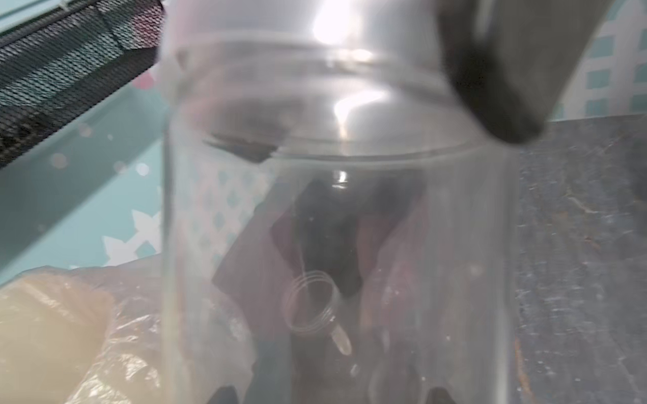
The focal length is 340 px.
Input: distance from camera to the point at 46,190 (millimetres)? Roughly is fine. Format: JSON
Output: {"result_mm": 512}
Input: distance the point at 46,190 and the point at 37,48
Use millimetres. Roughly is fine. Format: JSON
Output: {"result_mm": 183}
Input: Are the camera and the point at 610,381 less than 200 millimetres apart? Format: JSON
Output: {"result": false}
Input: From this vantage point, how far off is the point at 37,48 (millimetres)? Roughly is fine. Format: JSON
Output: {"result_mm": 472}
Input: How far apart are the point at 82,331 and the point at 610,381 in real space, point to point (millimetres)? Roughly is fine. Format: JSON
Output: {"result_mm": 464}
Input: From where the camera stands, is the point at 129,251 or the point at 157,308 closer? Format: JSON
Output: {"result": "point at 157,308"}
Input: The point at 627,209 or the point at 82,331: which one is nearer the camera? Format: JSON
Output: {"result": "point at 82,331"}
